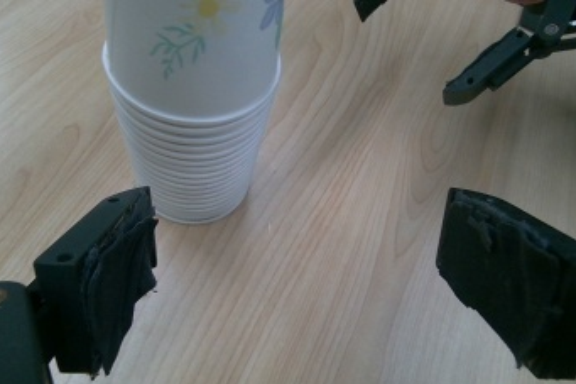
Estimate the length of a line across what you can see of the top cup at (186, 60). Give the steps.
True size ~ 6.2 cm
Endpoints: (108, 60), (277, 60)
Apparent size = 277 - 108 = 169 px
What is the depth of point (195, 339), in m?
0.19
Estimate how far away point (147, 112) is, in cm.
13.8
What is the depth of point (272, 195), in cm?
23.8
